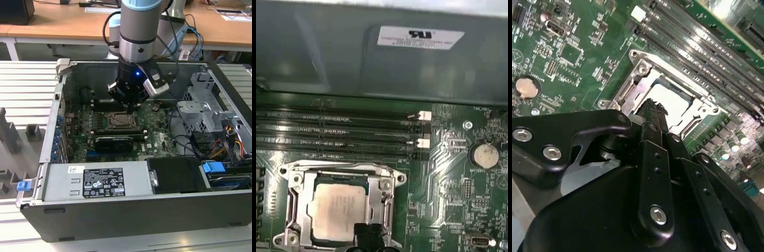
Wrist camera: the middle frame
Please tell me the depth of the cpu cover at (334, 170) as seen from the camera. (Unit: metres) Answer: The camera is 0.201 metres from the cpu cover at (334, 170).
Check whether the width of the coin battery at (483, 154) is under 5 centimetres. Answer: yep
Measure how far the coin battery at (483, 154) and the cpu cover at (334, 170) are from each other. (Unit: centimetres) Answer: Looks like 11.8 centimetres.
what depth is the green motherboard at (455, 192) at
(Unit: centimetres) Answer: Roughly 20.4 centimetres from the viewpoint.
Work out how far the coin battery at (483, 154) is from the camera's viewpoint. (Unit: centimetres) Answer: It's 19.9 centimetres away.
